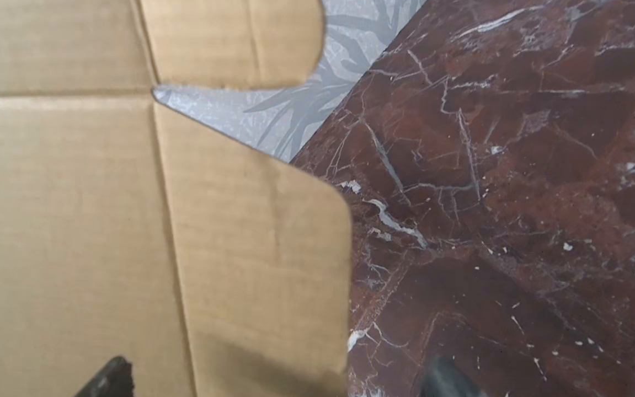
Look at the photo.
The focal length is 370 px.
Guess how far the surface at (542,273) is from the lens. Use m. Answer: The camera is 0.302 m from the surface at (542,273).
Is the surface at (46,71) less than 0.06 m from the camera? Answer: No
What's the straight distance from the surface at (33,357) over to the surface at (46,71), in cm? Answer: I get 10.7 cm.
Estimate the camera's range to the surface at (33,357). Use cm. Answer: Roughly 13.5 cm from the viewpoint.
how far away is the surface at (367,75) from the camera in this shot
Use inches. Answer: Approximately 27.6 in.
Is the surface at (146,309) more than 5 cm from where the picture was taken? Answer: Yes
